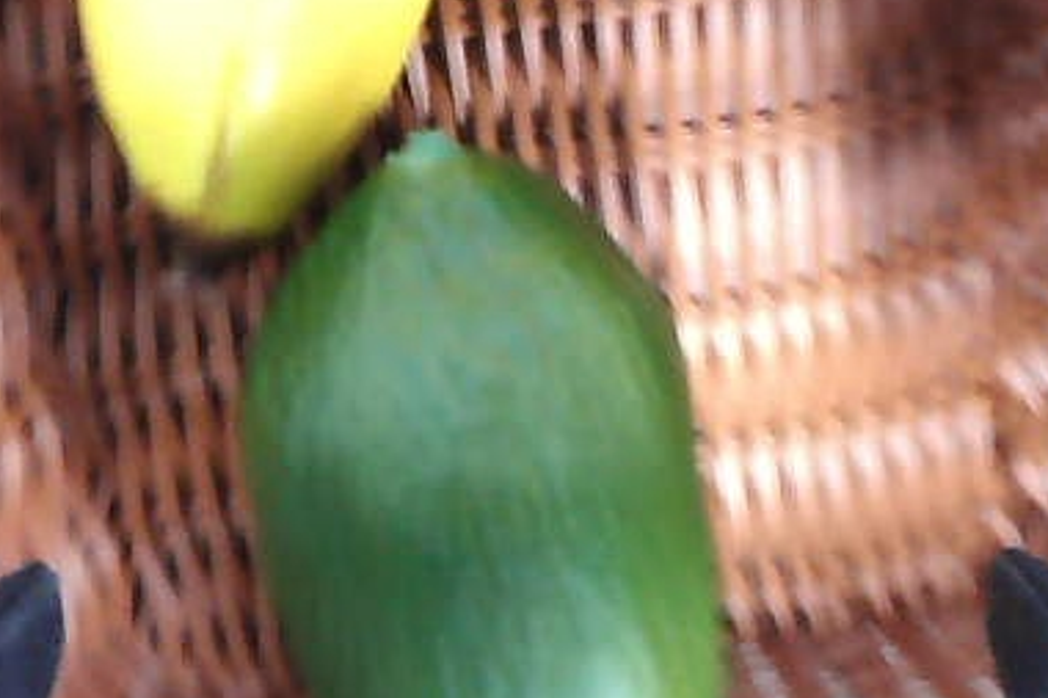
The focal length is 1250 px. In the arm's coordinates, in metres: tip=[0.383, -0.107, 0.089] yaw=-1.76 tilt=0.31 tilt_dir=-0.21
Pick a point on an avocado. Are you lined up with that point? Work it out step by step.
Avocado: pixel (470, 426)
Spot straight below the gripper: (540, 581)
Gap right in the picture ≈ -0.007 m
Gap up in the picture ≈ 0.016 m
Picture right, in the arm's axes = (cos(yaw), sin(yaw)) = (cos(-1.76), sin(-1.76)) = (-0.188, -0.982)
Picture up, in the arm's axes = (-sin(yaw), cos(yaw)) = (0.982, -0.188)
Move = gap right × picture right + gap up × picture up = -0.007 × (-0.188, -0.982) + 0.016 × (0.982, -0.188) = (0.017, 0.004) m
Target = tip + move = (0.383, -0.107) + (0.017, 0.004) = (0.400, -0.103) m
Length of the move = √(0.017² + 0.004²) = 0.017 m
Lined up (within 0.02 m)? 0.017 < 0.02, so yes
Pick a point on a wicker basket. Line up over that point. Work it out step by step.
Wicker basket: pixel (1010, 222)
Spot straight below the gripper: (540, 581)
Gap right in the picture ≈ 0.065 m
Gap up in the picture ≈ 0.036 m
Picture right, in the arm's axes = (cos(yaw), sin(yaw)) = (cos(-1.76), sin(-1.76)) = (-0.188, -0.982)
Picture up, in the arm's axes = (-sin(yaw), cos(yaw)) = (0.982, -0.188)
Move = gap right × picture right + gap up × picture up = 0.065 × (-0.188, -0.982) + 0.036 × (0.982, -0.188) = (0.023, -0.071) m
Target = tip + move = (0.383, -0.107) + (0.023, -0.071) = (0.406, -0.178) m
Length of the move = √(0.023² + (-0.071)²) = 0.075 m
Lined up already (within 0.02 m)? 0.075 ≥ 0.02, so no
